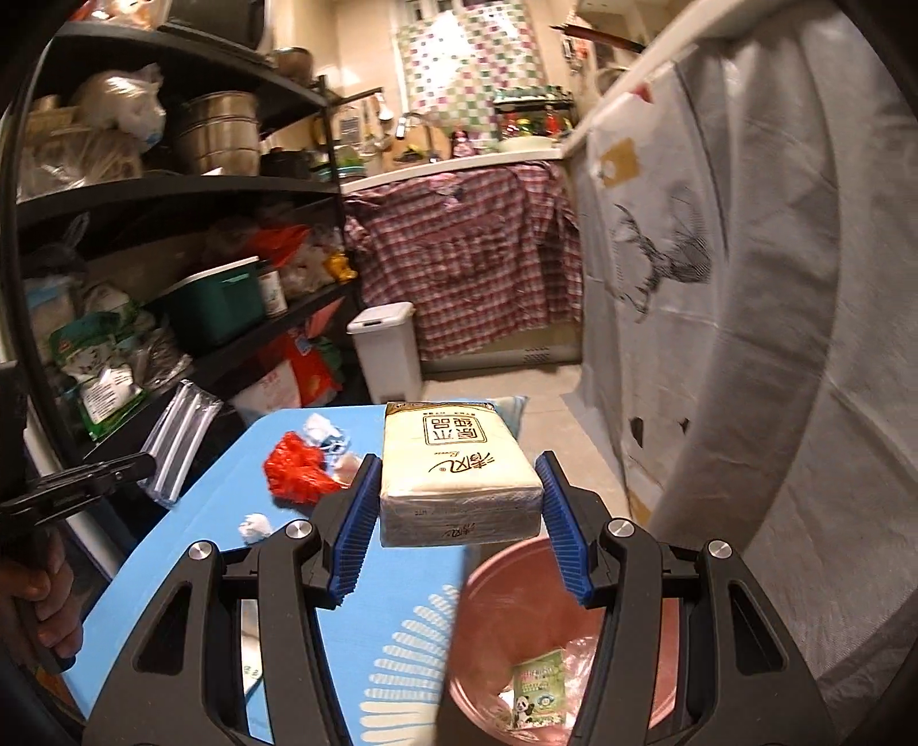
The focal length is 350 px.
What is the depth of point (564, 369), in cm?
133.6
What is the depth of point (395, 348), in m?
1.139
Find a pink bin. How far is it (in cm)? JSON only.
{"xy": [500, 643], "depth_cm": 35.6}
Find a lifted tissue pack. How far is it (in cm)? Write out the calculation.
Pixel: (459, 471)
Opposite edges: (382, 474), (536, 474)
Size in pixels = 536 − 382 = 154 px
Physical size ≈ 5.0 cm
Distance from the camera = focal length × physical size / size in pixels = 350 × 5.0 / 154 = 11.4 cm
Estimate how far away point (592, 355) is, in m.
1.019
